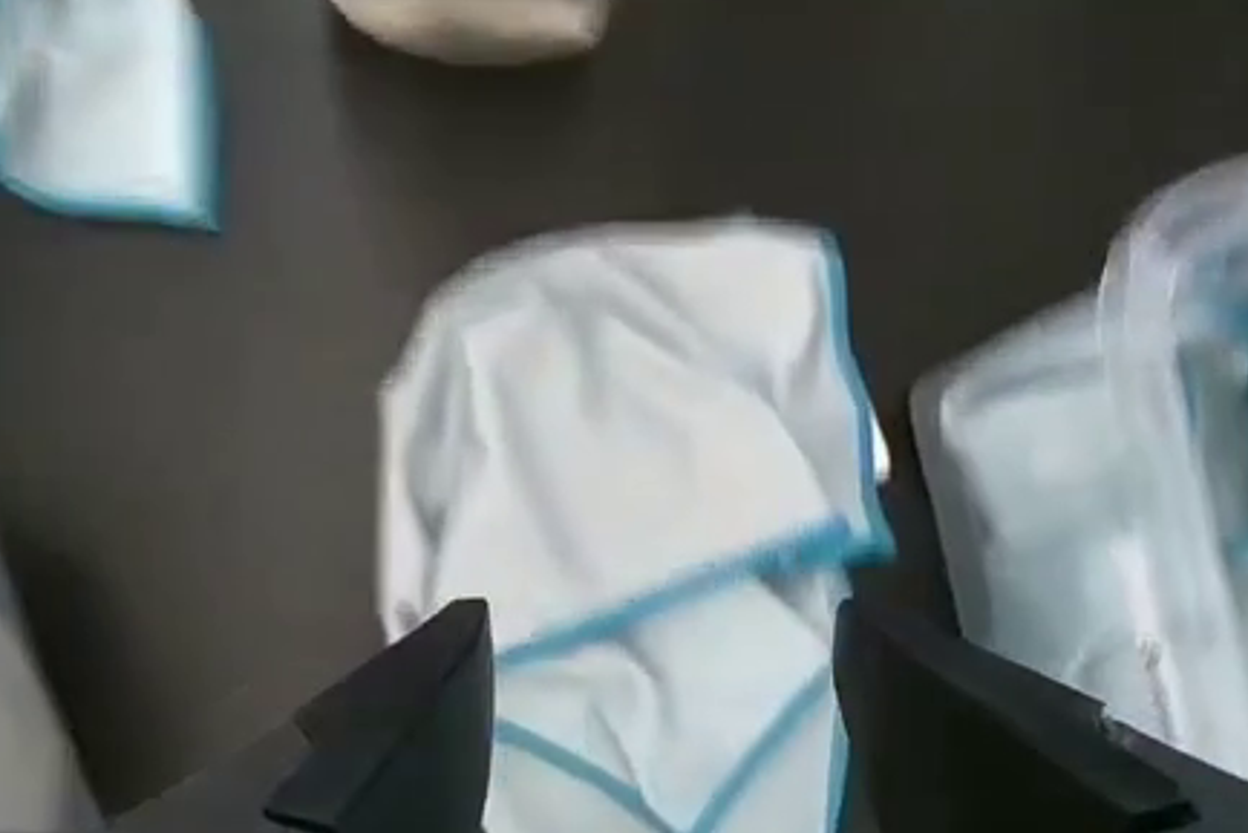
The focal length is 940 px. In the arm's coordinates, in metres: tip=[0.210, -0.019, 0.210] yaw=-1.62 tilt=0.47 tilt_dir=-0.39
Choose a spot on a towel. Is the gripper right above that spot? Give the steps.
Towel: pixel (638, 445)
Spot straight below the gripper: (518, 613)
Gap right in the picture ≈ 0.037 m
Gap up in the picture ≈ 0.053 m
Picture right, in the arm's axes = (cos(yaw), sin(yaw)) = (cos(-1.62), sin(-1.62)) = (-0.049, -0.999)
Picture up, in the arm's axes = (-sin(yaw), cos(yaw)) = (0.999, -0.049)
Move = gap right · picture right + gap up · picture up = 0.037 · (-0.049, -0.999) + 0.053 · (0.999, -0.049) = (0.051, -0.040) m
Goal = tip + move = (0.210, -0.019) + (0.051, -0.040) = (0.261, -0.059) m
Length of the move = √(0.051² + (-0.040)²) = 0.065 m
Lined up (within 0.02 m)? 0.065 ≥ 0.02, so no
